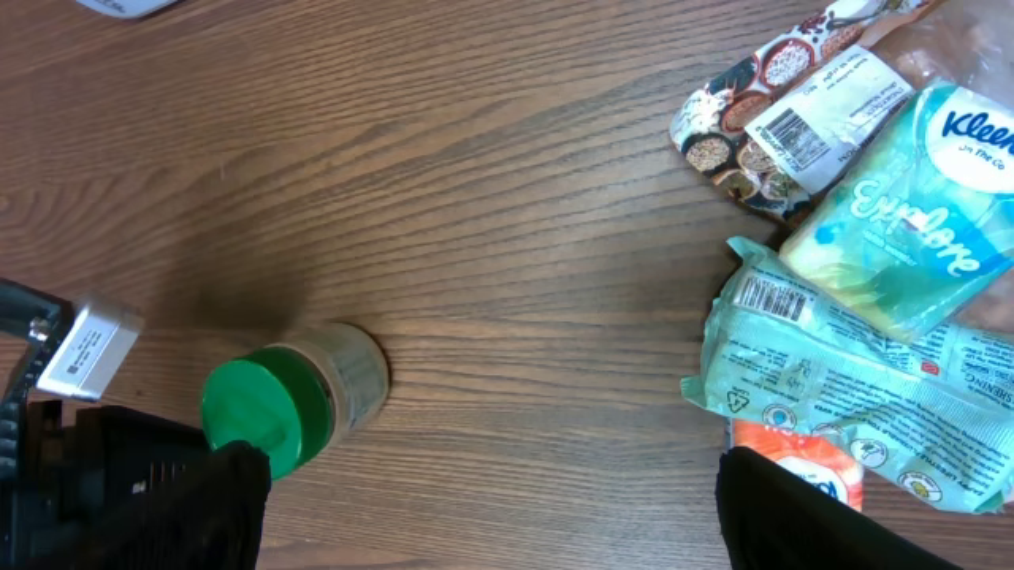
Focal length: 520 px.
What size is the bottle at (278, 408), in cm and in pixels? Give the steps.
Physical size ≈ 10.2 cm
Edge pixels: (207, 439), (386, 364)
Size in the image = √((386 − 207)² + (439 − 364)²) = 194 px
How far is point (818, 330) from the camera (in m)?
0.207
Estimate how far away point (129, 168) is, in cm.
37.7
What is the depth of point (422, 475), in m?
0.331
